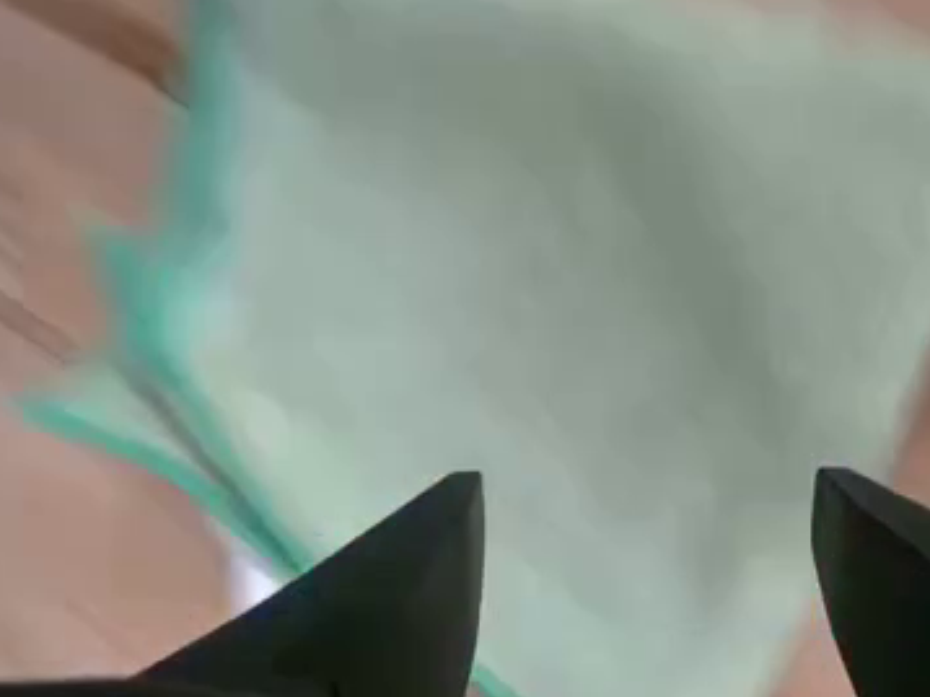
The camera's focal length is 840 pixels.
Q: Must the jaws be moved left so they line up with the towel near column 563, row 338?
A. No B. Yes
A: B
Q: From the camera, how far is the towel?
A. 2 in B. 1 in C. 4 in D. 8 in
A: D
